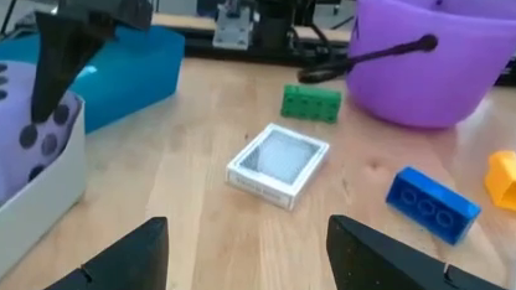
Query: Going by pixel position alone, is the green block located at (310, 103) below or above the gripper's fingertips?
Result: Above
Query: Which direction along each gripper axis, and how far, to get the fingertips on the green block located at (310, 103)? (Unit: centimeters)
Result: right by 10.3, down by 3.9, forward by 34.7
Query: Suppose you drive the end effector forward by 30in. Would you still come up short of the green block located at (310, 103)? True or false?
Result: False
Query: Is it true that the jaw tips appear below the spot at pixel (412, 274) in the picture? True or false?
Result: False
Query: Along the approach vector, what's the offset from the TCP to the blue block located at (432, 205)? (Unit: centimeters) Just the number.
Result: 19.2
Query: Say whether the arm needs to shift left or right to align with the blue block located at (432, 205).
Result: right
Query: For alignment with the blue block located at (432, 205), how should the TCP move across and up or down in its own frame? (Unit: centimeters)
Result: right by 16.8, down by 8.8
